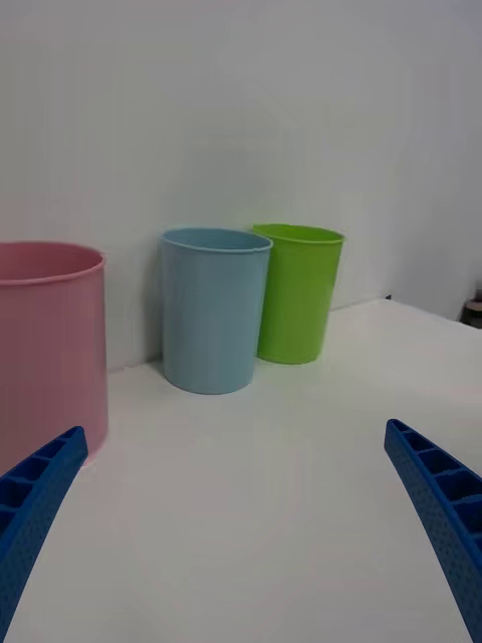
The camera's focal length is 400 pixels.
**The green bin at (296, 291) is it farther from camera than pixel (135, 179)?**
Yes.

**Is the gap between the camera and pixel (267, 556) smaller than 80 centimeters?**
Yes.

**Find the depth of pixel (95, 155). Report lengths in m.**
About 0.505 meters.

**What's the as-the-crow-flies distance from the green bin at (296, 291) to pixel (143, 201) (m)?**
My estimate is 0.276 meters.

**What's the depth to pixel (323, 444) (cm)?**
Around 50.7 centimeters.

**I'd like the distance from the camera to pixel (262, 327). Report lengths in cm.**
Somewhere near 68.9 centimeters.

